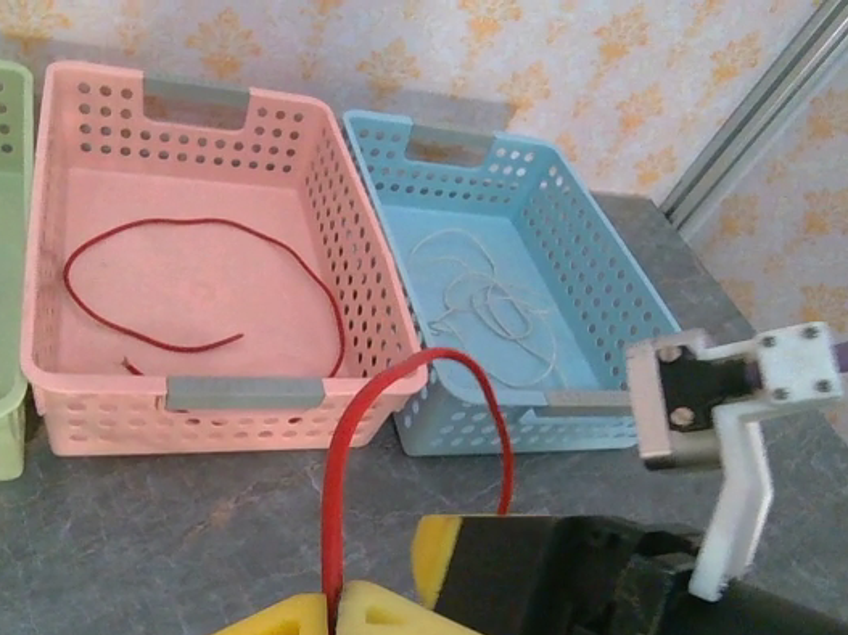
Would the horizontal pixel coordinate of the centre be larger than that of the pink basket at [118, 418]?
yes
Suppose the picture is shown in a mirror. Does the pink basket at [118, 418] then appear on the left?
no
